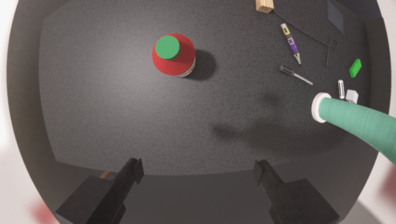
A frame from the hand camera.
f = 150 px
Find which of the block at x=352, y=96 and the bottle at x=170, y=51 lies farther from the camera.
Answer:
the block
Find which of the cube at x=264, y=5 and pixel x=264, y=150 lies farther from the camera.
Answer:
pixel x=264, y=150
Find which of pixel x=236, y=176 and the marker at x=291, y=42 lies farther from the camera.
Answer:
pixel x=236, y=176
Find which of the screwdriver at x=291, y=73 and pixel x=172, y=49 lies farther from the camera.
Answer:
the screwdriver at x=291, y=73
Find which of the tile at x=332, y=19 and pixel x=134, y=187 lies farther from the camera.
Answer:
pixel x=134, y=187
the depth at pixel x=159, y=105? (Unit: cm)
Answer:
32.9 cm
